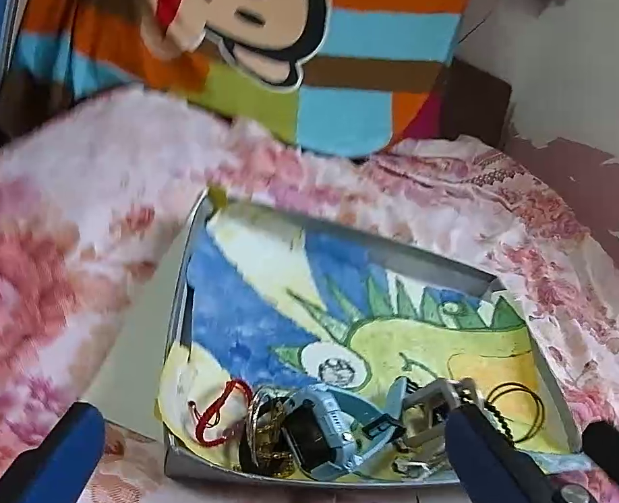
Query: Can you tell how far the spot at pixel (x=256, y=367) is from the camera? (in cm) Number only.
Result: 27.5
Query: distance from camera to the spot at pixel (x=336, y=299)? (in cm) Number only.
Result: 36.9
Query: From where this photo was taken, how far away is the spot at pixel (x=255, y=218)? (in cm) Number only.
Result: 38.5
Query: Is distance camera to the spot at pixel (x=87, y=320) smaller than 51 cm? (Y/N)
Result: Y
